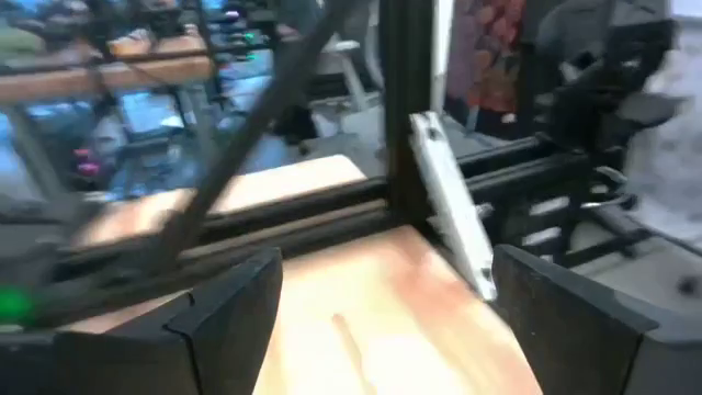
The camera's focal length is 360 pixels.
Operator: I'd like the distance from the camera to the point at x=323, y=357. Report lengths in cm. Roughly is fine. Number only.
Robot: 22
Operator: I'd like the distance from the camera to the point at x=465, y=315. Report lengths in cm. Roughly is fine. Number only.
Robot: 24
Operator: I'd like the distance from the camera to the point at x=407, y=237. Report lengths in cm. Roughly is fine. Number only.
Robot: 32
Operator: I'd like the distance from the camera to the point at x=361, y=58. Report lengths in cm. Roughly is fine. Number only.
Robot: 206
